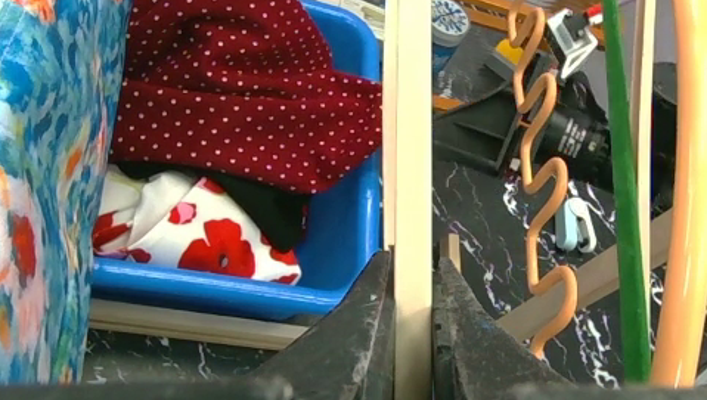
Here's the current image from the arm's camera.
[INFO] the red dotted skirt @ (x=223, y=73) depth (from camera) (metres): 0.506
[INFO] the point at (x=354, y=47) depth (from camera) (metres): 0.639
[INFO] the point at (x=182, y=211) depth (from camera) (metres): 0.491
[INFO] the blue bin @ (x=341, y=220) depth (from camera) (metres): 0.535
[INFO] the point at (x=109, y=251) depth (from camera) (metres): 0.472
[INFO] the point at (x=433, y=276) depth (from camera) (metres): 0.113
